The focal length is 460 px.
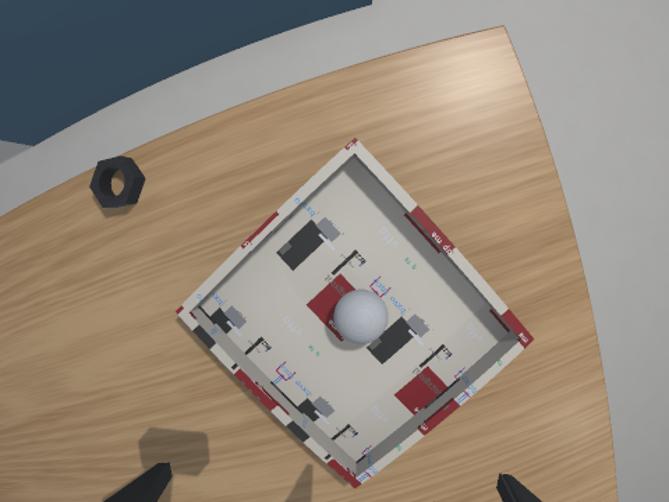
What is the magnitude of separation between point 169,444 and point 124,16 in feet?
2.115

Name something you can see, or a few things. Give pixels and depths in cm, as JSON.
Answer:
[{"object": "ball", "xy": [361, 317], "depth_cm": 31.4}, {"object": "tray", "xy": [300, 336], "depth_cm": 35.8}, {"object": "nut", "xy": [106, 177], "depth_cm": 35.0}]

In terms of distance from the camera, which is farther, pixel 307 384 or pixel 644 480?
pixel 644 480

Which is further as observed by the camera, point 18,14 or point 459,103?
point 18,14

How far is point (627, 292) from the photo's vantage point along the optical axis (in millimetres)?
941

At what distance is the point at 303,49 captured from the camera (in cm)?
93.7

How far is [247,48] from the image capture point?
3.093ft

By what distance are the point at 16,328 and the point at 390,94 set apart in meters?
0.409

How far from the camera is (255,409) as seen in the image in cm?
36.9

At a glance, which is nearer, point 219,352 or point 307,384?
point 219,352

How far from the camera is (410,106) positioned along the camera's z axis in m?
0.342

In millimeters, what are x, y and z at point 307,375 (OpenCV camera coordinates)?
(-22, 100, 361)

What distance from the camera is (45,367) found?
0.378 m

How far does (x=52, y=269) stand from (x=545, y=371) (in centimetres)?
44.4

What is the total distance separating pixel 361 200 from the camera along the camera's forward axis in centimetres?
34.7

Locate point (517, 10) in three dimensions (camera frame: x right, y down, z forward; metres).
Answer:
(0.414, -0.551, 0.902)

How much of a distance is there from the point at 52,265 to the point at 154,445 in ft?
0.618

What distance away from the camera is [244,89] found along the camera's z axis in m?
0.951
